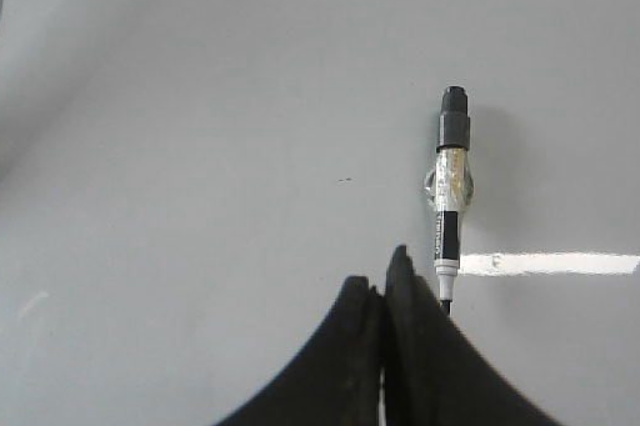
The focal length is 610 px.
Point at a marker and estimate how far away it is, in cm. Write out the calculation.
Position in the image: (449, 185)
Edges: (444, 93), (454, 278)
Apparent span = √((454 − 444)² + (278 − 93)²) = 185 px
Actual span ≈ 11.3 cm
Distance = focal length × actual span ÷ apparent span = 610 × 11.3 ÷ 185 = 37.3 cm
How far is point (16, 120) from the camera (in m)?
0.39
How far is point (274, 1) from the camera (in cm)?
40.5
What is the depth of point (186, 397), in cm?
35.5
